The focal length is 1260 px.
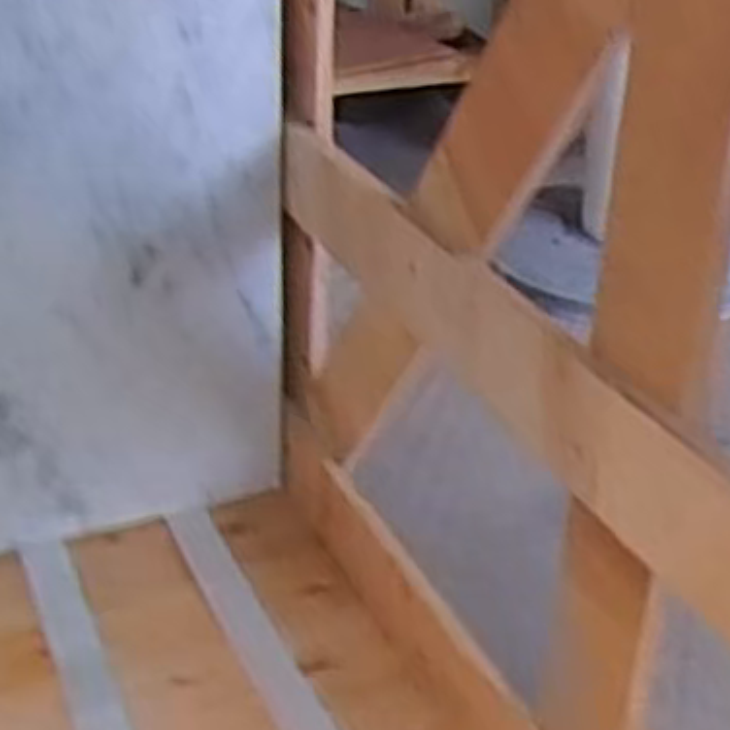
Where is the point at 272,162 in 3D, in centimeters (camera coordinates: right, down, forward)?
(-7.6, -16.6, 102.1)

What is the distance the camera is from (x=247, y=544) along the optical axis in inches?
44.04

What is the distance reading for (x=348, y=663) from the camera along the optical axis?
39.16 inches

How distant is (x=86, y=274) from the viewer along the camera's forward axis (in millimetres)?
1015

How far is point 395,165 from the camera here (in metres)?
2.278

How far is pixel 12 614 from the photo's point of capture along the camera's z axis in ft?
3.400

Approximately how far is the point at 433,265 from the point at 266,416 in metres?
0.378

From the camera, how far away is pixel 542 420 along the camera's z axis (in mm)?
711

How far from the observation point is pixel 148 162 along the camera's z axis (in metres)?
0.986

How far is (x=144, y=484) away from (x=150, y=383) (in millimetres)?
98

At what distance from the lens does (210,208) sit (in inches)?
40.38

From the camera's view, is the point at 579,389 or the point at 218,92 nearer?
the point at 579,389

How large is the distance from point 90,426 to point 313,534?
0.729 ft

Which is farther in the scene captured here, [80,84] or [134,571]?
[134,571]

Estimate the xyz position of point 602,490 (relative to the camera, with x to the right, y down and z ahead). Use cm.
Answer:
(12.4, 6.5, 66.9)

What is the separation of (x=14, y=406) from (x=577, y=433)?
1.781ft

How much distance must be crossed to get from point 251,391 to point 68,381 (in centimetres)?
16.6

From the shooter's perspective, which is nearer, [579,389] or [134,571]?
[579,389]

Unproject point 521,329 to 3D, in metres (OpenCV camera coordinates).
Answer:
(0.087, -0.020, 0.707)

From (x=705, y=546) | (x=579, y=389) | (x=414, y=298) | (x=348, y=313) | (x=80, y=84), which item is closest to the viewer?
(x=705, y=546)

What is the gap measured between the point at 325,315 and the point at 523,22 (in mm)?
418

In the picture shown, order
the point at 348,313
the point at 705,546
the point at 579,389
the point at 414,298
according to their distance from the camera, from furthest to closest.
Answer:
1. the point at 348,313
2. the point at 414,298
3. the point at 579,389
4. the point at 705,546

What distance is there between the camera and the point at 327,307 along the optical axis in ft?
3.433
